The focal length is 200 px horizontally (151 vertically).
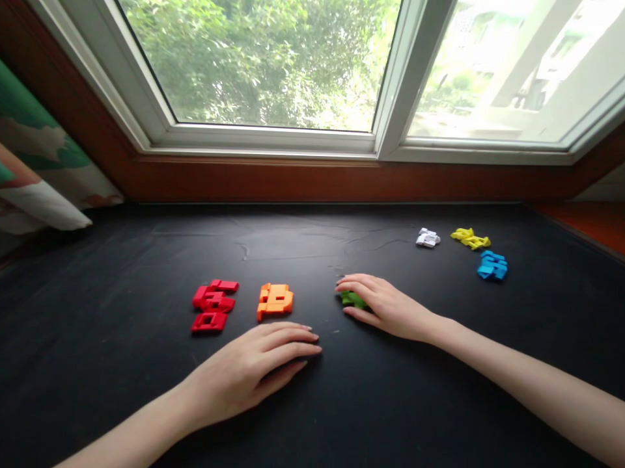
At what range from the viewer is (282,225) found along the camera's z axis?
47.9cm

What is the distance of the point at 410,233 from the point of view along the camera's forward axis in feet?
1.526

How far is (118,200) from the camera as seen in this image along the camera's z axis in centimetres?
50.7

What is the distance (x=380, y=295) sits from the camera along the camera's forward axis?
10.78 inches

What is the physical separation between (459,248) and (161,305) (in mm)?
563

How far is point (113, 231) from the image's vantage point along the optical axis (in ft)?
1.524

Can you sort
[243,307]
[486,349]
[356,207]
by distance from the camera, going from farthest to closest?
[356,207], [243,307], [486,349]

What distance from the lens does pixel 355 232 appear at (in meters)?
0.464

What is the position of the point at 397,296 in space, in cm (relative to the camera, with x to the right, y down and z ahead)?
(12.0, 11.7, 27.7)

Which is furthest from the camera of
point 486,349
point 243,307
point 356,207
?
point 356,207

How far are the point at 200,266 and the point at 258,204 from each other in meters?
0.260

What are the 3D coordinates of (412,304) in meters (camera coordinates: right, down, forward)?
(0.137, 0.129, 0.267)

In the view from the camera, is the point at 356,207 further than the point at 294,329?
Yes

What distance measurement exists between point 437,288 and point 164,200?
0.665 m

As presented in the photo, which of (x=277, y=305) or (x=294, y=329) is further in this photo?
(x=277, y=305)

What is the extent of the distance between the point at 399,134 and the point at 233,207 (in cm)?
45.2

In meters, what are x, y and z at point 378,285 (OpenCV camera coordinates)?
(0.099, 0.101, 0.294)

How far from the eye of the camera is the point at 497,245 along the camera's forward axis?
429 mm

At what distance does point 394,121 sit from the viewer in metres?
0.404

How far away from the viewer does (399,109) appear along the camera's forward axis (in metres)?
0.386

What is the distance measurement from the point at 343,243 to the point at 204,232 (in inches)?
11.68

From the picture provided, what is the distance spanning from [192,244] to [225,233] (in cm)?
6.5
